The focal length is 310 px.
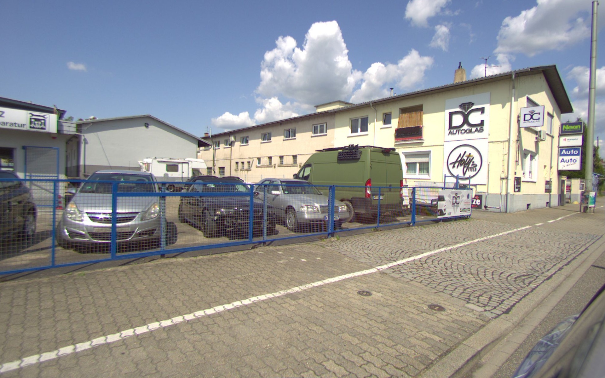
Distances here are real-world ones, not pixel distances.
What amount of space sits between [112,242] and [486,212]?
1714 cm

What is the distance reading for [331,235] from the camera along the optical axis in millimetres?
7700

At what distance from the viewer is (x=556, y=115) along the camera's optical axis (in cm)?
2237

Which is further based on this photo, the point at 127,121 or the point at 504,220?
the point at 127,121

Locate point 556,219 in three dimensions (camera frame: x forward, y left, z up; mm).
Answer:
(14189, -11675, -1489)

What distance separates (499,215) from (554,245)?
24.1 feet

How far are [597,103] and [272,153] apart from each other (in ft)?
83.6

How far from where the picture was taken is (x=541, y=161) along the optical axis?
19910 millimetres

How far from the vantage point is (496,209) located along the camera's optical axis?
17.3 meters

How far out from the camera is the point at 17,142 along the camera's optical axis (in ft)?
35.6

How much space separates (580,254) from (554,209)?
1449 cm

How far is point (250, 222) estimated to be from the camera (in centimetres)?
608

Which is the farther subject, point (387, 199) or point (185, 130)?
point (185, 130)

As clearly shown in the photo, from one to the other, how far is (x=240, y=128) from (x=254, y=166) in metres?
5.01

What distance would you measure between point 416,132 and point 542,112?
7501mm

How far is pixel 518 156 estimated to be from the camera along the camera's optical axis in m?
16.7

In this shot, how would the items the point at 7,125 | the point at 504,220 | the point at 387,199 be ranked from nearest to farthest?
1. the point at 387,199
2. the point at 7,125
3. the point at 504,220

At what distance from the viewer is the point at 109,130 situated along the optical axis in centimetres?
2944

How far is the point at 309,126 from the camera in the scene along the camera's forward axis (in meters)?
29.1

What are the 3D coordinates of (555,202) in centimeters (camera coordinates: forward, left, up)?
(2253, -1852, -117)

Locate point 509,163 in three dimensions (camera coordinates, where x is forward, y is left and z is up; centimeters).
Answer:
(1690, -1142, 114)

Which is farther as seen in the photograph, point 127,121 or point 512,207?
point 127,121

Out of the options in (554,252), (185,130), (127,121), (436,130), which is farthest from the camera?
(185,130)
